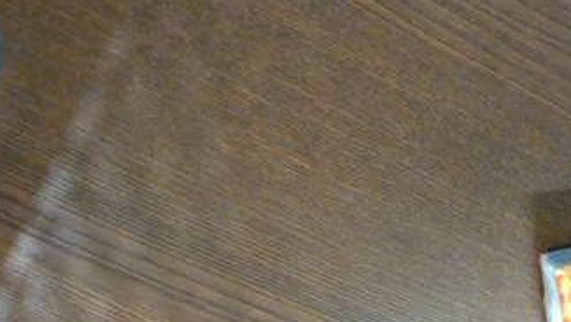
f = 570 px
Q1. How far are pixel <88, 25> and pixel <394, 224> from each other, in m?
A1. 0.169 metres

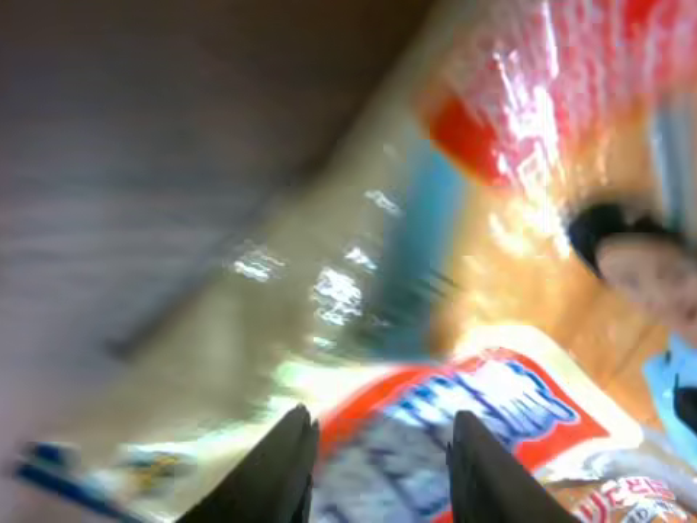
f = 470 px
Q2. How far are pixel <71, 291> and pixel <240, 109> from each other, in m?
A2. 0.089 metres

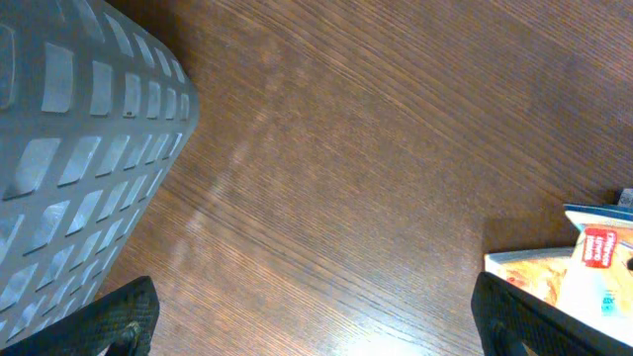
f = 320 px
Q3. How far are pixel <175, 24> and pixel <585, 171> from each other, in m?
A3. 0.359 metres

